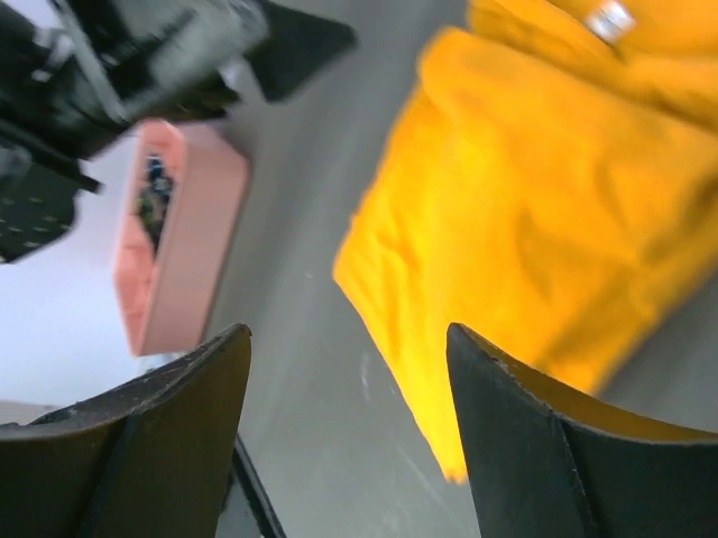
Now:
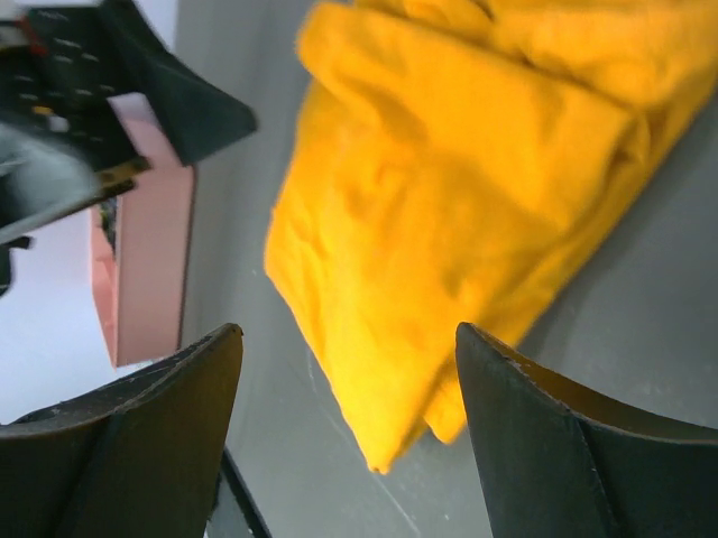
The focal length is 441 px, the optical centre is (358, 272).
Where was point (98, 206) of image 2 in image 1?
[134, 193]
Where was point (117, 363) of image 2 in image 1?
[141, 352]
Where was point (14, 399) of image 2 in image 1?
[19, 379]
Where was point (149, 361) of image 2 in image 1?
[172, 354]
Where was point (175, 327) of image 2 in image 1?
[202, 323]
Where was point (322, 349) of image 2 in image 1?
[397, 354]
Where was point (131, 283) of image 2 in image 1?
[170, 273]
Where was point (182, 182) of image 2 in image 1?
[235, 176]
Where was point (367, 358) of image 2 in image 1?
hidden
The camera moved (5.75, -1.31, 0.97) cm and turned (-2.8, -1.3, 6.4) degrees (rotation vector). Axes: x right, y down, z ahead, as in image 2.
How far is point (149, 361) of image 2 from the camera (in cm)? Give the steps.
Match in image 1: (172, 354)
Lens distortion: small
Without the rotation = (172, 354) rotated by (2.8, 1.3, -6.4) degrees = (194, 351)
Shift in x = 194 - 149 = 45 px
Pixels from centre = 194 - 358 = -164 px
Depth = (focal length * move right - pixels from centre * move ahead) / shift = (441 * 5.75 - (-164) * 0.97) / 45 = (2535.75 - (-159.08)) / 45 = 2694.83 / 45 = 59.9 cm
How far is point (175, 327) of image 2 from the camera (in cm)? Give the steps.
Match in image 1: (202, 323)
Lens distortion: small
Without the rotation = (202, 323) rotated by (2.8, 1.3, -6.4) degrees = (219, 317)
Shift in x = 219 - 175 = 44 px
Pixels from centre = 219 - 358 = -139 px
Depth = (focal length * move right - pixels from centre * move ahead) / shift = (441 * 5.75 - (-139) * 0.97) / 44 = (2535.75 - (-134.83)) / 44 = 2670.58 / 44 = 60.7 cm
